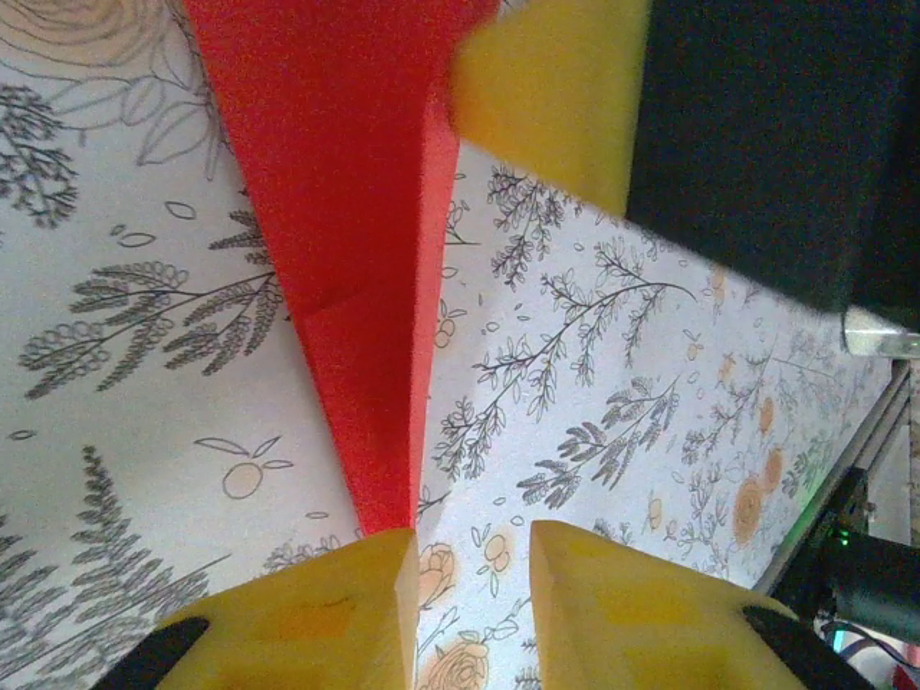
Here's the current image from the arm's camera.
Along the gripper's pointing direction, how far is the fingertip plane from the red paper at <331, 86>?
A) 26.8cm
B) 10.3cm
C) 16.6cm
D) 6.4cm
D

Left or right: which way must the jaws travel to line up with the red paper at <331, 86>?
A) right
B) left
B

Vertically, in the tool's frame, how far is it from the tool tip's line to the red paper at <331, 86>?
A) down: 7.0cm
B) up: 7.0cm
B

